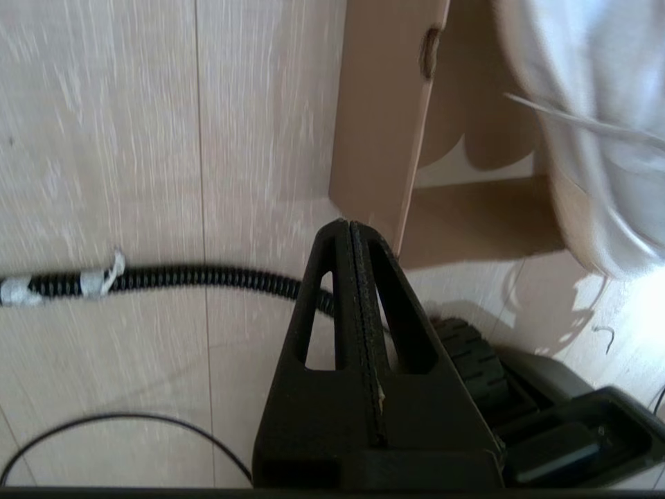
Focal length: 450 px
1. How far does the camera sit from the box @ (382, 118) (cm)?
It's about 31.3 centimeters away.
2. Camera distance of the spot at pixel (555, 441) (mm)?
That's 421 millimeters.
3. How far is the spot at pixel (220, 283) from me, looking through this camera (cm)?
Its depth is about 41.7 centimeters.
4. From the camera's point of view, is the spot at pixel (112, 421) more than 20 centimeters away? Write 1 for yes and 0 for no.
1
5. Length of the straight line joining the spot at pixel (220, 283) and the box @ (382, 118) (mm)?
My estimate is 212 millimeters.
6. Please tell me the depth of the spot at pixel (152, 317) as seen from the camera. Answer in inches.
17.1 inches or so.
